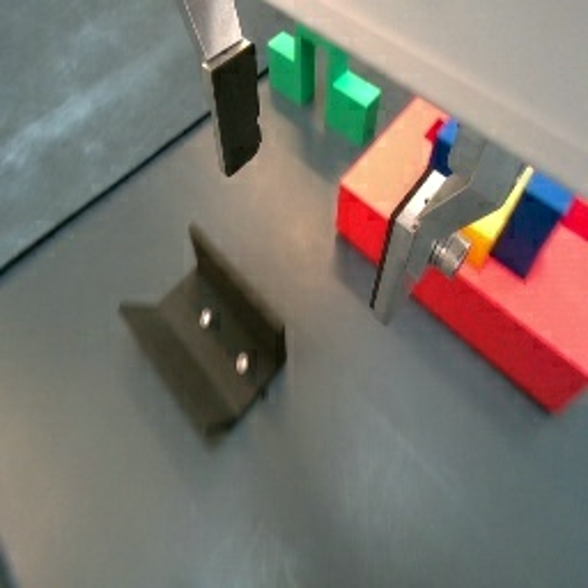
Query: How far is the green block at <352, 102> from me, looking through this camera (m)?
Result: 0.419 m
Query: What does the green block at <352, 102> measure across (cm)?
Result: 6.0 cm
